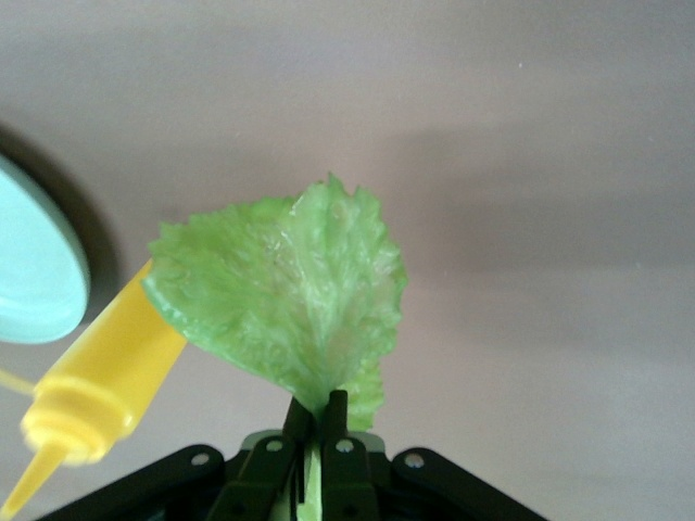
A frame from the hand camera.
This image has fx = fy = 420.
depth of point <52, 371> -> 19.0 cm
depth of point <72, 279> -> 32.6 cm
depth of point <244, 36> -> 21.5 cm
depth of point <280, 310> -> 13.9 cm
depth of point <520, 480> -> 41.1 cm
depth of point <652, 338> -> 28.5 cm
Would point <525, 288> be more than 50 cm from the camera in this shot? Write 1 for yes and 0 for no. -> 0
Between point <72, 279> and point <525, 288>, what's the distance? -> 33.7 cm
